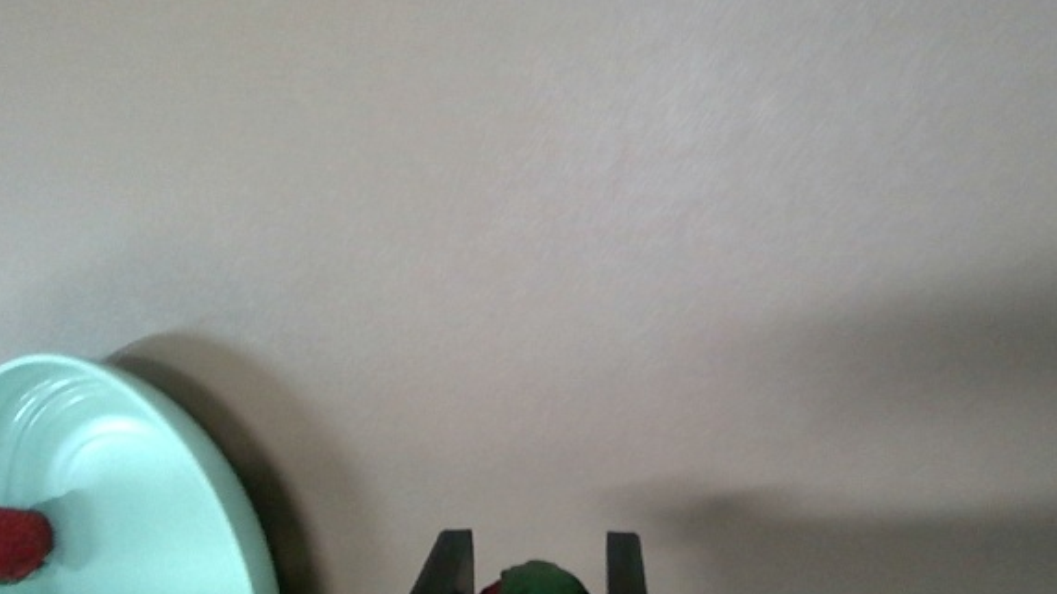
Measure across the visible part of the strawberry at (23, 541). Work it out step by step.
Actual size ~ 3.1 cm
Edges: (23, 509), (23, 578)
Size in the image = 578 - 509 = 69 px
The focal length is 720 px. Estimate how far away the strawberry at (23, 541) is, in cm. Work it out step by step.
Distance from the camera = focal length * actual size / size in the image = 720 * 3.1 / 69 = 32.3 cm
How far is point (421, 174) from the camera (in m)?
0.231
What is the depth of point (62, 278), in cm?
31.1
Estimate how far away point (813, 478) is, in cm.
19.4
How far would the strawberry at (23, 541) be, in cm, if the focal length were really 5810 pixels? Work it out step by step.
Distance from the camera = focal length * actual size / size in the image = 5810 * 3.1 / 69 = 261.0 cm
